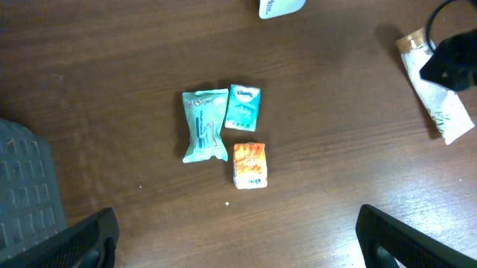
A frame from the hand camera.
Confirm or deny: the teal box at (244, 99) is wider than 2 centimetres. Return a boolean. true
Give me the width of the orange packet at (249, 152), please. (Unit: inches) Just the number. 2.1
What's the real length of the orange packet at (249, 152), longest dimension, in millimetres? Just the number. 76
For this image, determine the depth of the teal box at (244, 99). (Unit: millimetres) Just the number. 412
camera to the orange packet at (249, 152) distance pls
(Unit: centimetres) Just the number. 40.7
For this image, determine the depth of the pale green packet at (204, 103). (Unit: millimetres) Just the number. 395
